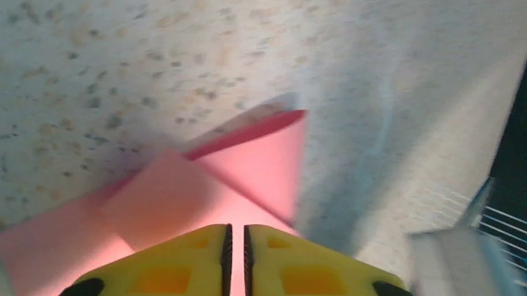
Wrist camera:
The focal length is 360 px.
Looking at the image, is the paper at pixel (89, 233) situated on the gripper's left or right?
left

